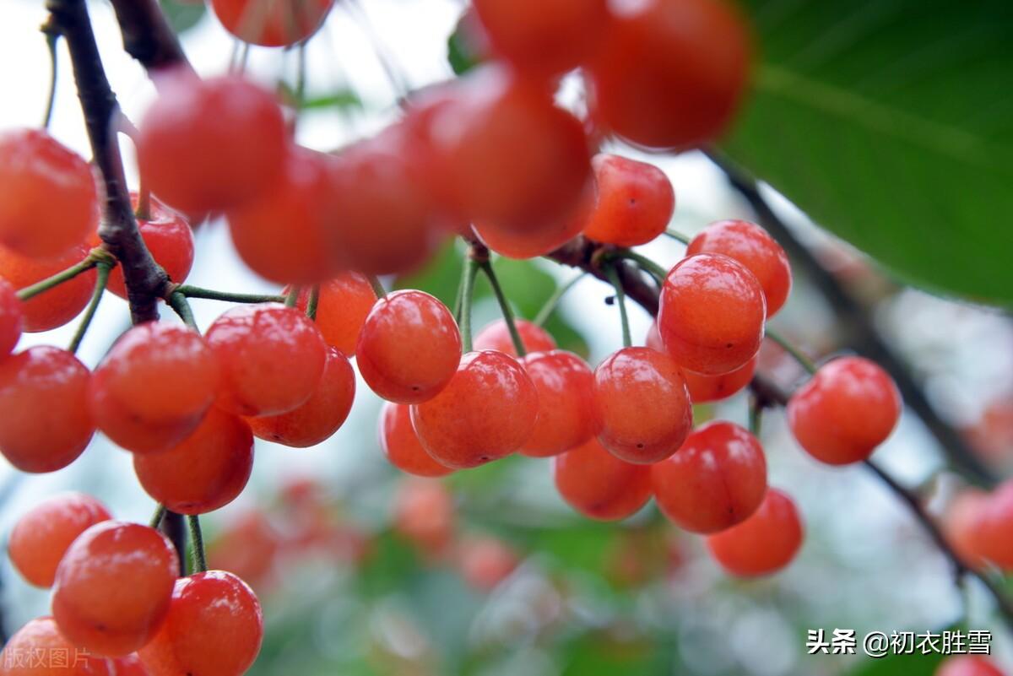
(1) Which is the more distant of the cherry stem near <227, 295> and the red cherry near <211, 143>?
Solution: cherry stem
